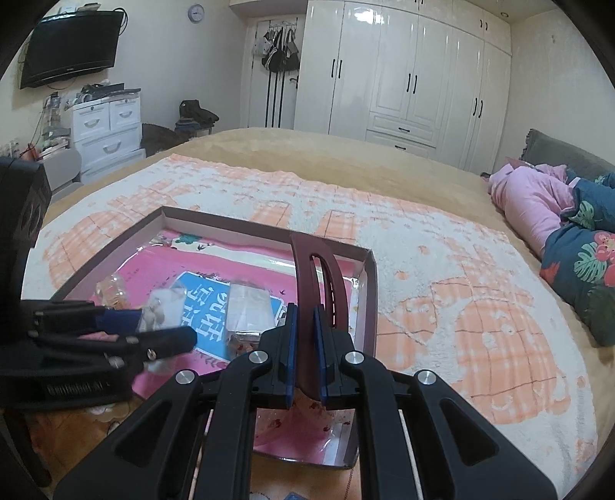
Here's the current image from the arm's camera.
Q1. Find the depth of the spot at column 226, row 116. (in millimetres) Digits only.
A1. 2636

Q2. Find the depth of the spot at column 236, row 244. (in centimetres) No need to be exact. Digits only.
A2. 30

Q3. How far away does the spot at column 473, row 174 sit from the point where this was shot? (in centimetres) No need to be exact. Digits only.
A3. 127

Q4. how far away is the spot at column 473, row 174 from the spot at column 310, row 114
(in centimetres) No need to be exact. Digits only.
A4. 177

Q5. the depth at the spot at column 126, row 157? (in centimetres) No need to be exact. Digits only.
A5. 110

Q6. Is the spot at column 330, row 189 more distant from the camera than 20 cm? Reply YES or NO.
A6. YES

